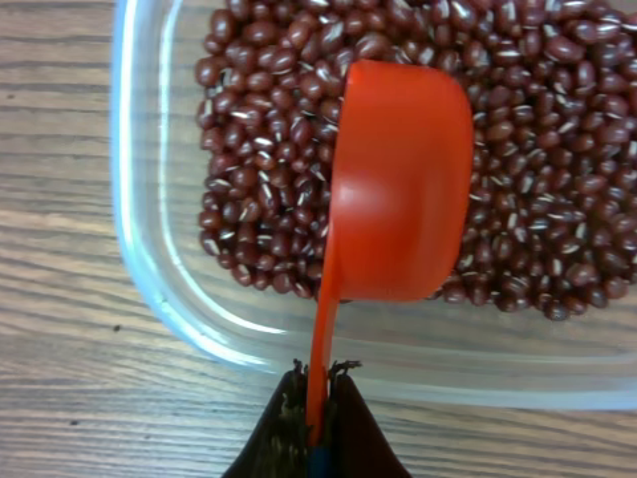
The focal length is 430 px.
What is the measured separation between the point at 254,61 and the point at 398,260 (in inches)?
3.09

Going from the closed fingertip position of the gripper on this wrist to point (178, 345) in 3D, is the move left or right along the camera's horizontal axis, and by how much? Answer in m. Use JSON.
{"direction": "left", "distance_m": 0.061}

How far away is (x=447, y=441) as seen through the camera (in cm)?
18.4

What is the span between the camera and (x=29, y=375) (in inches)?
7.55

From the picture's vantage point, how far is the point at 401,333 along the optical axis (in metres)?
0.18

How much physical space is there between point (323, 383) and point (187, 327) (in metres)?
0.11

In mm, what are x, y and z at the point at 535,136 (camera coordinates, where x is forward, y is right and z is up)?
(127, 65, 31)

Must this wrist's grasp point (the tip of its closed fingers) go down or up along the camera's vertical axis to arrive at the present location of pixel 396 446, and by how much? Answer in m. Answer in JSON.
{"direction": "down", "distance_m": 0.056}

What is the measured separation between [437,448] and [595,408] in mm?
68

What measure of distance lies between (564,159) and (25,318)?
21.6cm

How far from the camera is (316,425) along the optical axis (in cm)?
7.4

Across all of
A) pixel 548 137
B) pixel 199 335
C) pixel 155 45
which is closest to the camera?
pixel 548 137

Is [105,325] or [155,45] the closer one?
[155,45]

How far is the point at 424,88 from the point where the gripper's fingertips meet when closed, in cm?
7.1

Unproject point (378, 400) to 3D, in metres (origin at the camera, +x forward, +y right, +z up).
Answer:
(0.183, 0.026, -0.069)

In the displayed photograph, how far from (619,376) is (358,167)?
0.522 feet

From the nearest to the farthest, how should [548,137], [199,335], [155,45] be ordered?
[548,137] < [155,45] < [199,335]

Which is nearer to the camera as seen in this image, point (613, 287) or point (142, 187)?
point (613, 287)

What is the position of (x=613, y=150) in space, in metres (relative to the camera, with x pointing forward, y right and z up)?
(0.119, 0.084, 0.025)

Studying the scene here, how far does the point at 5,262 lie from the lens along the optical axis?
183 mm

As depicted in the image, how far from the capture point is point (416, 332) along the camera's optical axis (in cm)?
17.7

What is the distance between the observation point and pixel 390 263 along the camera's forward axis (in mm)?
95

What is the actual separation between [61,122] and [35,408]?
12.6 centimetres

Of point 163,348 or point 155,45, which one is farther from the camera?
point 163,348

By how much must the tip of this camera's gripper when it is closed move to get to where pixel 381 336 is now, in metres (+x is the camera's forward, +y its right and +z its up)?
(0.083, 0.024, -0.006)

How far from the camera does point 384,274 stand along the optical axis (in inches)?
3.82

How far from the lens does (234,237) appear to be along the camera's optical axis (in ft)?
0.47
